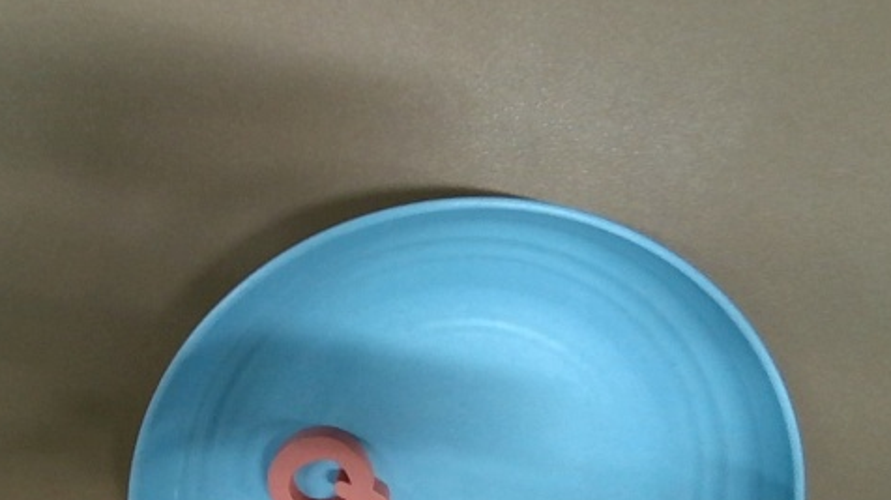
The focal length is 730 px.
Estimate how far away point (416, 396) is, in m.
0.22
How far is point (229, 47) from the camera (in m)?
0.20
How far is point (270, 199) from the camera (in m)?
0.21
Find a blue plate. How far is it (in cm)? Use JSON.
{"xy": [556, 396], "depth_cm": 22.4}
